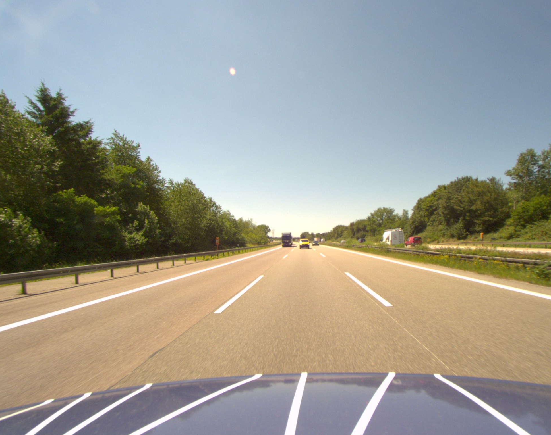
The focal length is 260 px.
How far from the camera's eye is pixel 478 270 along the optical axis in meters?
9.86

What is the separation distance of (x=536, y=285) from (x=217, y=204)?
43.2 m

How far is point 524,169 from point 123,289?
175 ft

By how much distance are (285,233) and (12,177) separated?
5517 cm

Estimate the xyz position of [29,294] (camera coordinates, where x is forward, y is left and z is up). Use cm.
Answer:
(1044, 894, -290)

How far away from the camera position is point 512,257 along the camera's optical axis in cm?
900

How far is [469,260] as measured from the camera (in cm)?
1151

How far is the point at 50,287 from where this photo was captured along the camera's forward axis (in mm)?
11854

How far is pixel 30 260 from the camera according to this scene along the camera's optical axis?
1623 cm

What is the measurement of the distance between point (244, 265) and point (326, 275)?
27.3 feet

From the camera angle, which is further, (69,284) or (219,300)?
(69,284)

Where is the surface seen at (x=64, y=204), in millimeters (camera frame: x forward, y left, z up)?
(20179, 14499, 696)

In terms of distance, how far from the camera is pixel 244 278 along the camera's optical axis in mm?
11985

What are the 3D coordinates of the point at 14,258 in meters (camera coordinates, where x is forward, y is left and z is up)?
(16.60, 14.82, -2.52)

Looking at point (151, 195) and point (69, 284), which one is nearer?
point (69, 284)

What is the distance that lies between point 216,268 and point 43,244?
32.0 ft

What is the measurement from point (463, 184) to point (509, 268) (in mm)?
49045

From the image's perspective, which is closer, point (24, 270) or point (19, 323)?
point (19, 323)

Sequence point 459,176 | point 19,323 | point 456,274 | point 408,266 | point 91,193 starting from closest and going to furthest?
point 19,323
point 456,274
point 408,266
point 91,193
point 459,176

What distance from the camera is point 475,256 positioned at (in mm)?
11110

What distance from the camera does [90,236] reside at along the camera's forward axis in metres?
20.3

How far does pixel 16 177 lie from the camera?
2000cm

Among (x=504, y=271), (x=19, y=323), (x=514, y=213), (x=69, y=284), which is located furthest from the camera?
(x=514, y=213)
